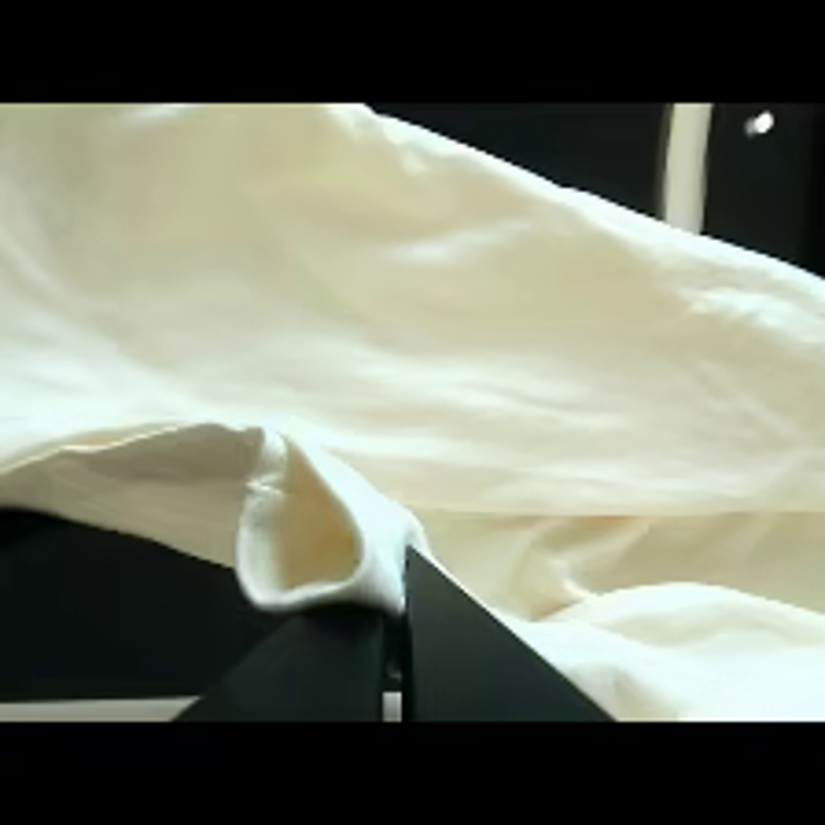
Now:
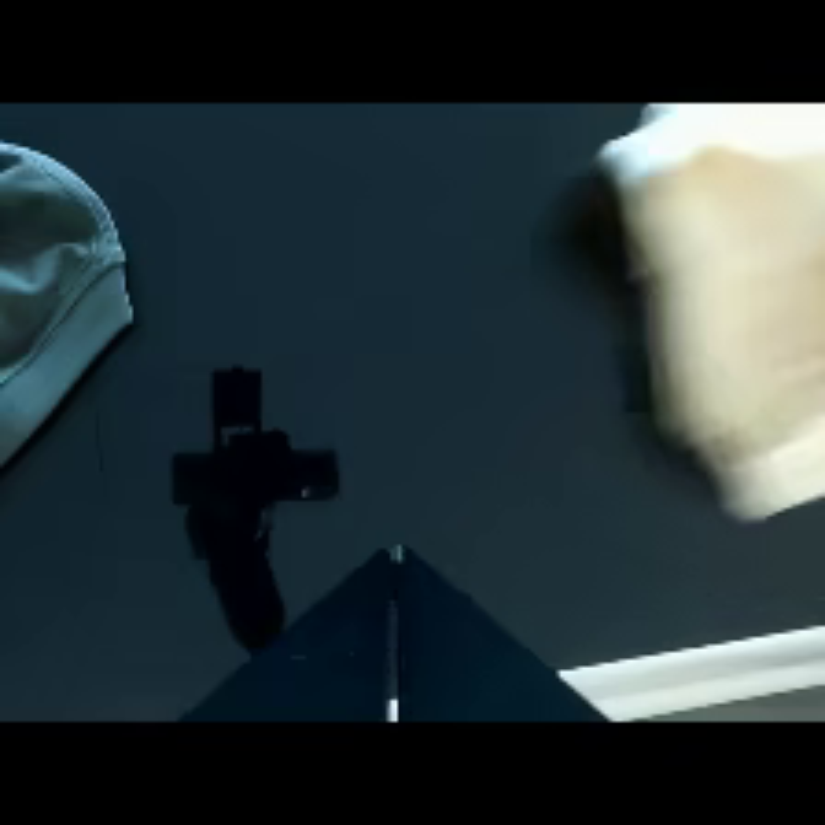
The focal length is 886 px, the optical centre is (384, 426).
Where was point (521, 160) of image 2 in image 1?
out of view
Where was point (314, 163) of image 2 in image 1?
out of view
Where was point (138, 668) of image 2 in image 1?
out of view
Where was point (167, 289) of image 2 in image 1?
out of view
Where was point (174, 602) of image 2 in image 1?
out of view
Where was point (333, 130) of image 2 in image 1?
out of view
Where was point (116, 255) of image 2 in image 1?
out of view
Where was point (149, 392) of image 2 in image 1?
out of view
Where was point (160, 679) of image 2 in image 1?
out of view
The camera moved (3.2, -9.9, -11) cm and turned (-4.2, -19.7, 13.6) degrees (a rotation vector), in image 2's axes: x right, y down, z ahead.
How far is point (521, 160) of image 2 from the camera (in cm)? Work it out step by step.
Match in image 1: out of view, so can't triangulate
Depth by eye ≈ 42.7 cm
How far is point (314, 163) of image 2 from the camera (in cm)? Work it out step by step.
Match in image 1: out of view, so can't triangulate
Depth by eye ≈ 41.5 cm
